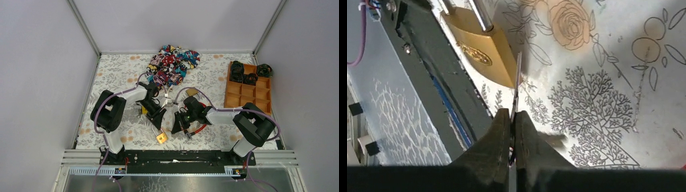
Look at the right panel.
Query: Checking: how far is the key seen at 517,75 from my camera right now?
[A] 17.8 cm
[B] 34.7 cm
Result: A
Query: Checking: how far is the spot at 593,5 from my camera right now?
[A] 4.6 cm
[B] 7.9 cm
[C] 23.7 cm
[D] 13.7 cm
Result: D
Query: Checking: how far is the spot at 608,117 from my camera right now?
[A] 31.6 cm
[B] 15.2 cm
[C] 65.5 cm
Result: B
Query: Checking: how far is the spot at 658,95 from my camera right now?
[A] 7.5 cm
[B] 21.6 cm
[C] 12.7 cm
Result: C
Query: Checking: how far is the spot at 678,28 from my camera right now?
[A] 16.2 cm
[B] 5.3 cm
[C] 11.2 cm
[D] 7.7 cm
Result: C
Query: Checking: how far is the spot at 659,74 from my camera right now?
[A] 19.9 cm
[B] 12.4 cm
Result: B
